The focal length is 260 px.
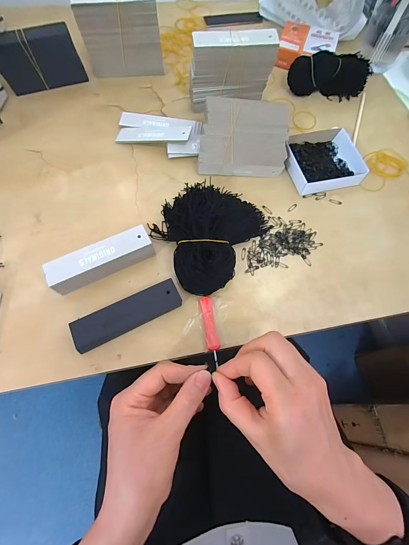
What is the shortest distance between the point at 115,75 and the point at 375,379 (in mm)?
1125

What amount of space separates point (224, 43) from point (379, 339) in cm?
109.7

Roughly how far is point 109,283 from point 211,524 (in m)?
0.324

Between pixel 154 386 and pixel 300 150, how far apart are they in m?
0.420

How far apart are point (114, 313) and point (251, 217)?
0.221m

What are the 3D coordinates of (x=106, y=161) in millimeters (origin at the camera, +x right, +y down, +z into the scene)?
(-155, -177, 419)

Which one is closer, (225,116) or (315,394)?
(315,394)

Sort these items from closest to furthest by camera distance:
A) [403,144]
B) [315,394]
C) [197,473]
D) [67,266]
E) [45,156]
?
[315,394], [67,266], [197,473], [45,156], [403,144]

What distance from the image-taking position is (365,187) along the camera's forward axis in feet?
1.392

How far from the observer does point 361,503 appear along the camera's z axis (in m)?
0.199

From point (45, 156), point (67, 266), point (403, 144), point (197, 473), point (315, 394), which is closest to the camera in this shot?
point (315, 394)

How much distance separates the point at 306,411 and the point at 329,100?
561 mm

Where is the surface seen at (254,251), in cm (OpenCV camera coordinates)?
(6.9, -2.9, 36.5)

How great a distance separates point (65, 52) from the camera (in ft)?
1.470

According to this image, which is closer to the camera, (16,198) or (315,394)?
(315,394)

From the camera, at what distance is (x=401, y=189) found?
1.384 ft

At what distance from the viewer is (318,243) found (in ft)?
1.227

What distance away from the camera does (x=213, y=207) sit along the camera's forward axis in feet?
1.109

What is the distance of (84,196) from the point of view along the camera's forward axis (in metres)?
0.392

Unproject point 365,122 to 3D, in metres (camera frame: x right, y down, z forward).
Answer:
(0.295, -0.275, 0.482)

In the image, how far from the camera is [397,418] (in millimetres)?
678

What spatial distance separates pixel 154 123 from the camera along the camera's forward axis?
444 mm

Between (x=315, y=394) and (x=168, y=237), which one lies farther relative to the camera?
(x=168, y=237)
